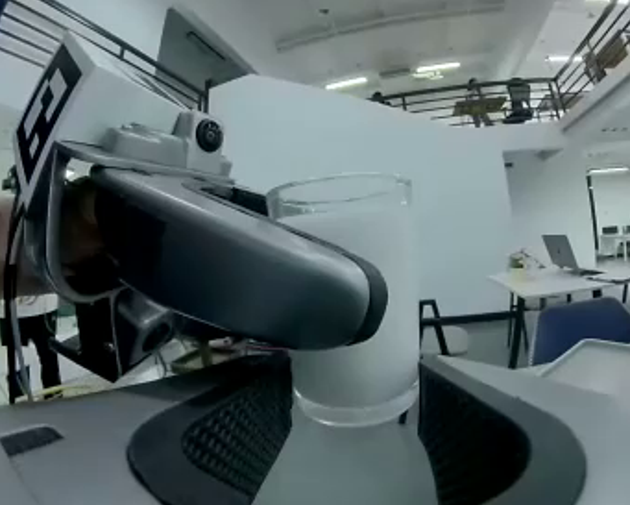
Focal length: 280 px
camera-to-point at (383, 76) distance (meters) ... 6.6
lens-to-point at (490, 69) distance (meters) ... 5.9
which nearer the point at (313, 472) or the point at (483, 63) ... point at (313, 472)
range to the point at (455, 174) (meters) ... 2.9
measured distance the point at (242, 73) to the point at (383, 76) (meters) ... 3.8
